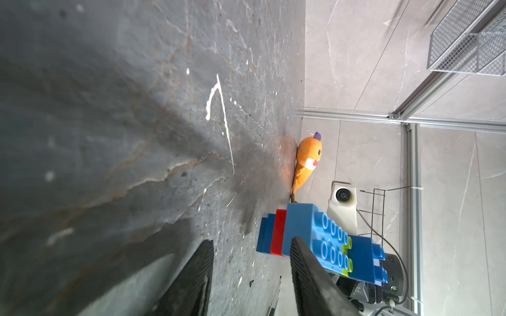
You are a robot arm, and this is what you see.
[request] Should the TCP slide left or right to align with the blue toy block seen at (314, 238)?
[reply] right
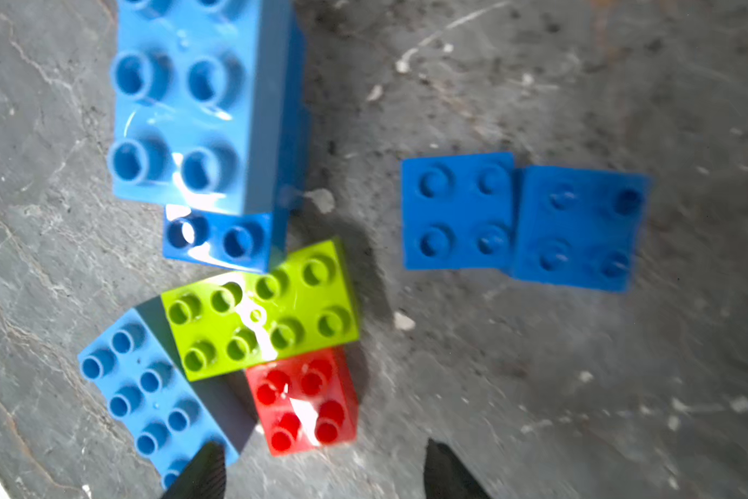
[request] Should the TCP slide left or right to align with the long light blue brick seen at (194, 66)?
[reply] left
